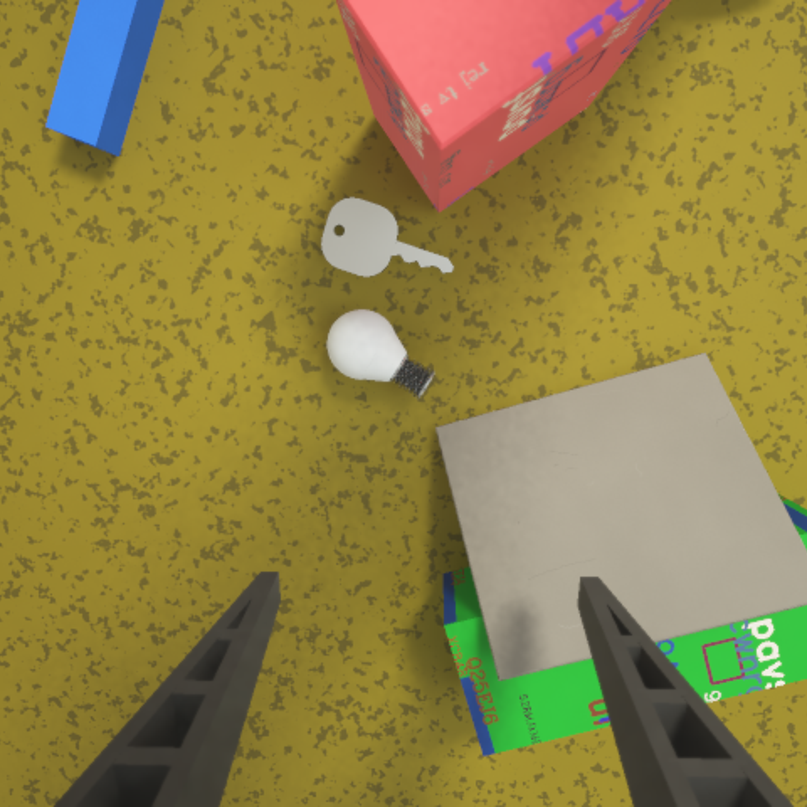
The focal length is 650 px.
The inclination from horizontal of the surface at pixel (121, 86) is 89°.
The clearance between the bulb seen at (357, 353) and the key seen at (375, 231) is 0.5 inches.
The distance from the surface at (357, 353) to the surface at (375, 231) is 1.8 inches.
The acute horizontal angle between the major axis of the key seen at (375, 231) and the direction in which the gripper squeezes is 18°.
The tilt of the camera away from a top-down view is 9°.
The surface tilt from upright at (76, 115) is 90°.
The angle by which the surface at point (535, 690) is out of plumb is 90°.
